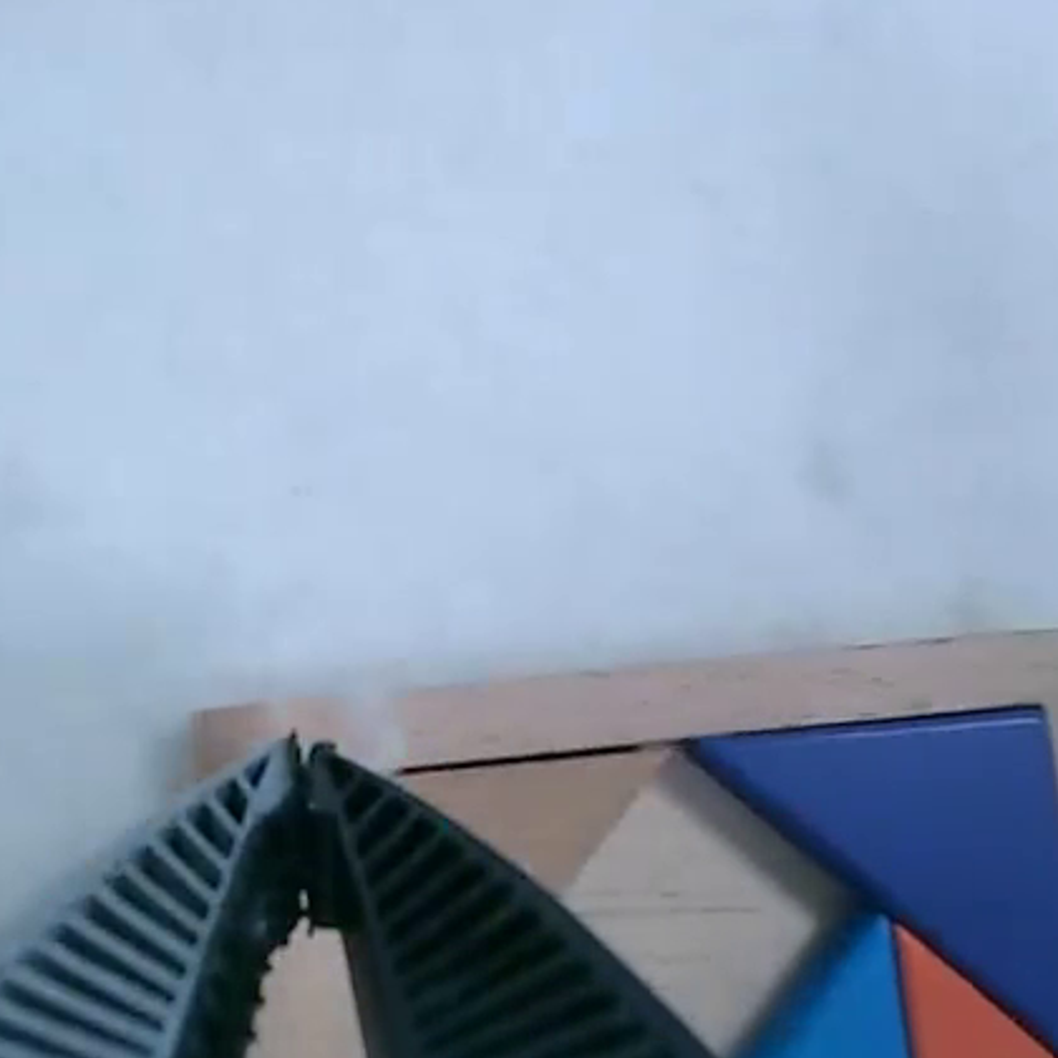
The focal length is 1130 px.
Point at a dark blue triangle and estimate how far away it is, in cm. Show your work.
Pixel: (935, 814)
Opposite edges: (893, 916), (1044, 730)
Span in the image = √((1044 - 893)² + (916 - 730)²) = 240 px
True span ≈ 3.2 cm
Depth = focal length · true span / span in the image = 1130 · 3.2 / 240 = 15.1 cm
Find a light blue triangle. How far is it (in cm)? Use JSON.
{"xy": [830, 1054], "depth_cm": 14.1}
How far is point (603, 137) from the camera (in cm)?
16.9
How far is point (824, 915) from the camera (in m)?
0.15
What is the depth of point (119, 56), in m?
0.16
